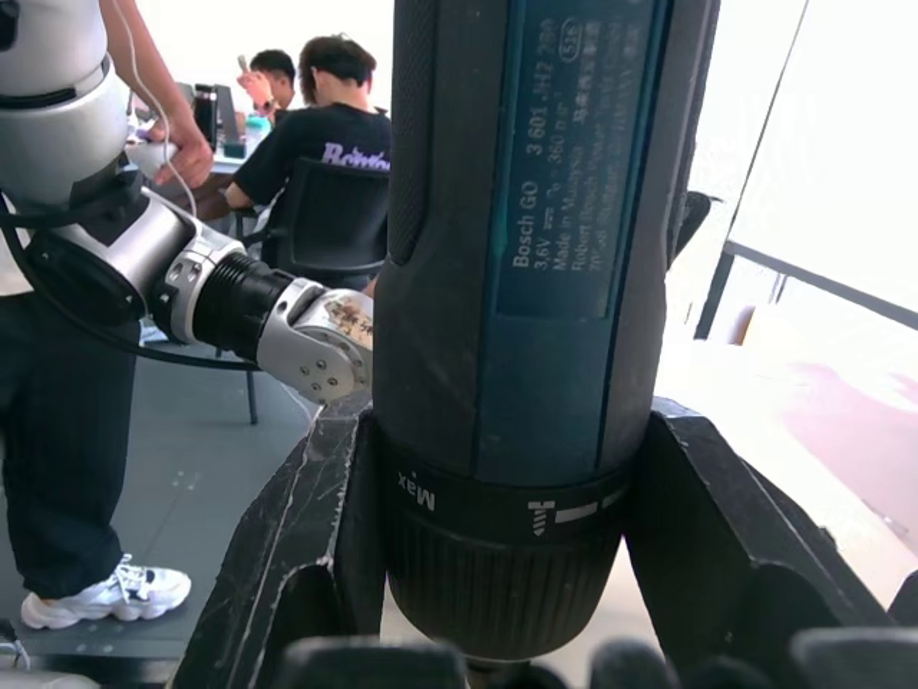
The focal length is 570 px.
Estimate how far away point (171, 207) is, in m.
0.310
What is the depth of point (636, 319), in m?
0.065
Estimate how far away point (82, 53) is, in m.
0.243
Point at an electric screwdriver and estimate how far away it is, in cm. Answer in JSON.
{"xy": [547, 114], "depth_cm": 5.7}
